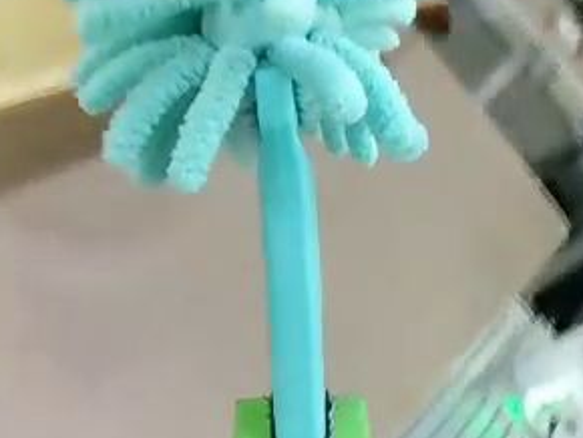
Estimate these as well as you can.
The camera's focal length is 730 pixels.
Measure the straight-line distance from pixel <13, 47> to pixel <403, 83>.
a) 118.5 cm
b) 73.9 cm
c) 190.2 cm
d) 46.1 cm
b
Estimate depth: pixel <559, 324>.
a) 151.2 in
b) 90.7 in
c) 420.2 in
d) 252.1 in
b
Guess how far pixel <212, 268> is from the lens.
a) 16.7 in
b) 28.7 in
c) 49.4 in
b
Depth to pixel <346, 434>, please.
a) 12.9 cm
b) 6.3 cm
a
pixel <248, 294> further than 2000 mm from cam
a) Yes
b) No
b
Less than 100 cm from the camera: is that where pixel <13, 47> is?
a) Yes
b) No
a
